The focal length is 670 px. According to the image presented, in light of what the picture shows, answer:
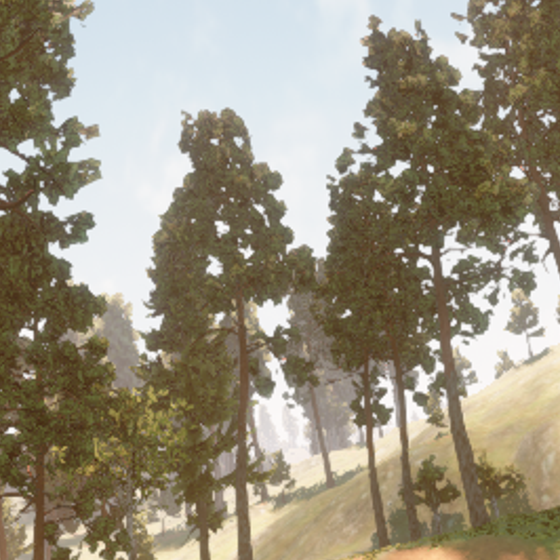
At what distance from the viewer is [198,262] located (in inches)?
1760

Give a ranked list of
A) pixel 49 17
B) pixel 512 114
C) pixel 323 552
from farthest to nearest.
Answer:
pixel 323 552, pixel 512 114, pixel 49 17

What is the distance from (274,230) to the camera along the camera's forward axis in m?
43.9

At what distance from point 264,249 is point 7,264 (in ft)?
53.0

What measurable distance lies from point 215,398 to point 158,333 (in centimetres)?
896

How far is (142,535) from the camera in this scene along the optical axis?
72.0m

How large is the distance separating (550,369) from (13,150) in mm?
56606

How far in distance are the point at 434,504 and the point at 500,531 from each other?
658 inches

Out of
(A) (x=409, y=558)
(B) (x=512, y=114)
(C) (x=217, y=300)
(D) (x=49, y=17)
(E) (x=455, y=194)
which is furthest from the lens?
(B) (x=512, y=114)

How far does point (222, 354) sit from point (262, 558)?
19.0 metres

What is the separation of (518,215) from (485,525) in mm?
15949

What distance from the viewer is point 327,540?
55.9 meters

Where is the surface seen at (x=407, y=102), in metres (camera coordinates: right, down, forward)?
(7.93, -11.16, 40.70)

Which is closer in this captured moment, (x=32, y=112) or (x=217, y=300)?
(x=32, y=112)

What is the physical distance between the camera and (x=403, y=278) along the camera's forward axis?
42.4m

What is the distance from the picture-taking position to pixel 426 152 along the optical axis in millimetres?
38509

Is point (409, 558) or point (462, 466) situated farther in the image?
point (462, 466)

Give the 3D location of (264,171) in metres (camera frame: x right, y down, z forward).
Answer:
(-1.04, -7.52, 45.23)

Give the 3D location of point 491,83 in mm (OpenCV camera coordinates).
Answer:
(15217, -14252, 46800)

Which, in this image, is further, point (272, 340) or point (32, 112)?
point (272, 340)

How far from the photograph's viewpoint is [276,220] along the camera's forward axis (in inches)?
1746

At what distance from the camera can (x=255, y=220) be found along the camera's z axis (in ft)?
144

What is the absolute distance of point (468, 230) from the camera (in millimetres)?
42833
